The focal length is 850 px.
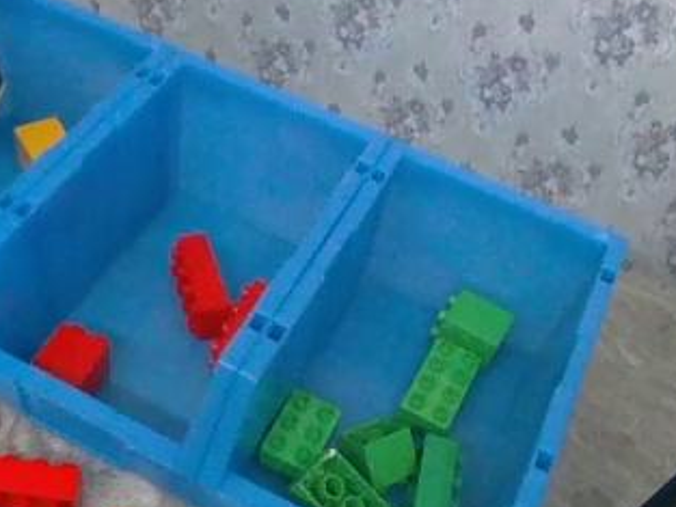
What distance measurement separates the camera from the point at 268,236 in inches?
23.68

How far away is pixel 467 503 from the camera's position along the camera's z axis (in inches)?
18.40

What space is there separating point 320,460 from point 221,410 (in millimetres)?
80

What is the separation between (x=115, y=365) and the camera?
20.24 inches

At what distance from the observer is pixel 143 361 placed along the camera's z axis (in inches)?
20.44

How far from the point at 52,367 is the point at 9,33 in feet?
0.857

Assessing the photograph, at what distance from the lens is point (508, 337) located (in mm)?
565

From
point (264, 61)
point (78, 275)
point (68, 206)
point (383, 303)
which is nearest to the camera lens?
point (68, 206)

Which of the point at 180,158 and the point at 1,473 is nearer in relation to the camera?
the point at 1,473

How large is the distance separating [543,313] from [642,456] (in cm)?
11.3

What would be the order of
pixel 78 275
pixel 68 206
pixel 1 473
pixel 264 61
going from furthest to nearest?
pixel 264 61 > pixel 78 275 > pixel 68 206 > pixel 1 473

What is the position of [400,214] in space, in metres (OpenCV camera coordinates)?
(0.039, -0.024, 0.548)

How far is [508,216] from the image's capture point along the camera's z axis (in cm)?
51.9

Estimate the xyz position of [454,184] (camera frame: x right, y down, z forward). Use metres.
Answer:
(0.069, -0.040, 0.521)

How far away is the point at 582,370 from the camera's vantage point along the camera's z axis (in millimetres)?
436

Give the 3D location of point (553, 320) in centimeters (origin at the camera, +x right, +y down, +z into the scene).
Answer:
(13.4, 4.3, 54.1)

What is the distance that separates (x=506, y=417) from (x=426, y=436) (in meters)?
0.064

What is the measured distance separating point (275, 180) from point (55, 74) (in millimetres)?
178

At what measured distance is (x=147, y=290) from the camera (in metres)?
0.557

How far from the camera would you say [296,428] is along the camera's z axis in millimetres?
484

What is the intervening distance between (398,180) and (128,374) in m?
0.206

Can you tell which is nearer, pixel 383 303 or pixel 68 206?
pixel 68 206

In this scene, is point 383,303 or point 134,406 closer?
point 134,406
